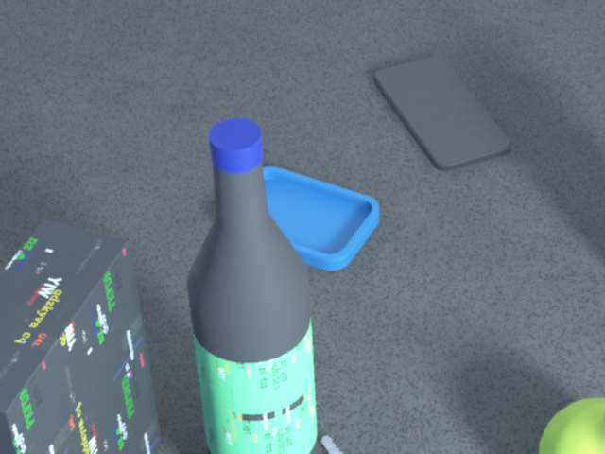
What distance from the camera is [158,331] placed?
1.153 metres

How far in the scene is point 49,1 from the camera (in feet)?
4.952

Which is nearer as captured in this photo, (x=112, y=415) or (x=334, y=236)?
(x=112, y=415)

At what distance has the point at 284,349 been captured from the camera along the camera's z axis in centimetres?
92.0

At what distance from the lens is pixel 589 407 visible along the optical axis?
0.983m

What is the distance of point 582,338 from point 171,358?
0.314 meters

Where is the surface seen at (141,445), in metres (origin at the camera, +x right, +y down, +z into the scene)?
(-0.113, 0.153, 1.039)

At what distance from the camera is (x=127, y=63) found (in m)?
1.422

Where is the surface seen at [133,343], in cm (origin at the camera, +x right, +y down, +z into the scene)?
(-11.2, 7.8, 98.6)

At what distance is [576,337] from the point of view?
113.1 centimetres

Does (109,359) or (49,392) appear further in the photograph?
(109,359)

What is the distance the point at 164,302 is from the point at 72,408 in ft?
0.871

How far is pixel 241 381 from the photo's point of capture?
0.931 metres

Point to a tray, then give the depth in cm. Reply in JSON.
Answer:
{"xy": [319, 217], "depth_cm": 124.1}

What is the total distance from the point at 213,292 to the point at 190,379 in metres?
0.233

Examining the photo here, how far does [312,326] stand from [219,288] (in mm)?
267

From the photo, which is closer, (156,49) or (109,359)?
(109,359)

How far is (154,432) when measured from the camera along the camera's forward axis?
1.057 meters
